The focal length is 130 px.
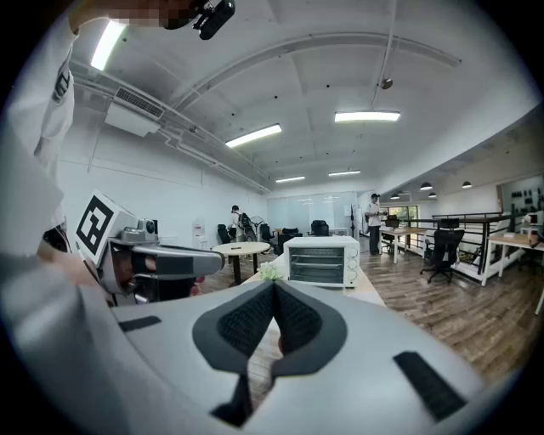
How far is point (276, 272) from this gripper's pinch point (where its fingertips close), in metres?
0.84

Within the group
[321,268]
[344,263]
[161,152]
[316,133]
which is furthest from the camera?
[316,133]

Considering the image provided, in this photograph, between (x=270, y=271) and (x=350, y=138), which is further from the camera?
(x=350, y=138)

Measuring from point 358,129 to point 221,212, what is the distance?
486.7cm

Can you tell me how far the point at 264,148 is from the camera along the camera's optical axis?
4167 mm

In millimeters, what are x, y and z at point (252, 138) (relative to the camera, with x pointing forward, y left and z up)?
(2391, 477, 1665)

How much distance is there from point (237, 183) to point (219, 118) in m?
2.49

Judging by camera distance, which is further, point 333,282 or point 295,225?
point 295,225

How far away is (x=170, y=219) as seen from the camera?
2378 millimetres

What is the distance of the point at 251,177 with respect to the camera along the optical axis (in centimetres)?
507.6

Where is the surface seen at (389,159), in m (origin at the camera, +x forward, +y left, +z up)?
(3.469, -4.127, 2.161)

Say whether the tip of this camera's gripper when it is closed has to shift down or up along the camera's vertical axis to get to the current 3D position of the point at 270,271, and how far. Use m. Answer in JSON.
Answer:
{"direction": "down", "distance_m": 0.305}

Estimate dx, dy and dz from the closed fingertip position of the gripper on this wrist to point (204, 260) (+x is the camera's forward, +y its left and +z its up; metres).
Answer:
(0.019, 0.070, 0.008)

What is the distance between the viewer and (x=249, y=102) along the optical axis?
2163 mm

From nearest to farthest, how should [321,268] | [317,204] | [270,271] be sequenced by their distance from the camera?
[321,268]
[270,271]
[317,204]

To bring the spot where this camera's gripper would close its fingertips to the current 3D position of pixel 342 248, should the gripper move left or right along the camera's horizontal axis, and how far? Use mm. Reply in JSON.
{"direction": "right", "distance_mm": 386}

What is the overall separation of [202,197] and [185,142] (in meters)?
1.50

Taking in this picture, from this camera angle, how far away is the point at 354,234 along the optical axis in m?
5.06

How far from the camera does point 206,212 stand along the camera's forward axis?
3.34 metres

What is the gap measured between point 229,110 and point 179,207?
8.264ft

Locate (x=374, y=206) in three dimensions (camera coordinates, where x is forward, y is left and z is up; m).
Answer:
(3.346, -3.025, 0.375)

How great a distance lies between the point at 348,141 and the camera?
139.24 inches

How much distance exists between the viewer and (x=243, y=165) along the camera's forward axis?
4.64 meters

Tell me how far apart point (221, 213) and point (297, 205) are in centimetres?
338.6

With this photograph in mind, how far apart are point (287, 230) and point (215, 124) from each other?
3.22 meters

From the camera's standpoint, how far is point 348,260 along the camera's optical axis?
0.62 m

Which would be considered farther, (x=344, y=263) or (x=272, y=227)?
(x=272, y=227)
